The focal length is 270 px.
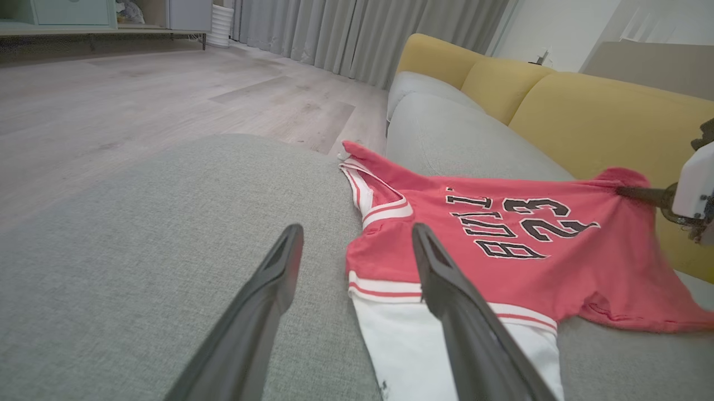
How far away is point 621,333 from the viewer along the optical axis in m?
0.222

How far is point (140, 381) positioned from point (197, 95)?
5.544ft

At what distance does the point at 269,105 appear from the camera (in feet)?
5.402

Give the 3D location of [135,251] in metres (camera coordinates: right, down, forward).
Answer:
(-0.147, 0.026, 0.177)

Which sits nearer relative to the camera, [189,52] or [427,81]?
[427,81]

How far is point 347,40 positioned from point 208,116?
2530 millimetres

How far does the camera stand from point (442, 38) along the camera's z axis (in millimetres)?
3058

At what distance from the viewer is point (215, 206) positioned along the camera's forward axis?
23.2cm

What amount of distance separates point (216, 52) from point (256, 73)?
626mm

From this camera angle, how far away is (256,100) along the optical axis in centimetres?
164.2

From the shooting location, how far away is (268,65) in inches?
101.82

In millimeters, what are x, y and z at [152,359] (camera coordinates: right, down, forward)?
(-100, 73, 129)

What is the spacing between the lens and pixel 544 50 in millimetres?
1874

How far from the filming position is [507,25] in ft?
8.713

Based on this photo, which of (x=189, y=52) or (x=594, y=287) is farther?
(x=189, y=52)

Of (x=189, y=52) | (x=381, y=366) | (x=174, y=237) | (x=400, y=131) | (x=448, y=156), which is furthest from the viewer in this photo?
(x=189, y=52)

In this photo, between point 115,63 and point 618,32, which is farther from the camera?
point 115,63

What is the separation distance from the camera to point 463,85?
2.439 meters

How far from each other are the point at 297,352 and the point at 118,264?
0.414 ft

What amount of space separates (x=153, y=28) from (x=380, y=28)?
2.257 m

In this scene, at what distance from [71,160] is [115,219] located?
34.47 inches

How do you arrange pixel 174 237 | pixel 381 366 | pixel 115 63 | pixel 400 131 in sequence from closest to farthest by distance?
pixel 381 366, pixel 174 237, pixel 400 131, pixel 115 63

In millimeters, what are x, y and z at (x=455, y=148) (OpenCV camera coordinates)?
(247, -158, 675)
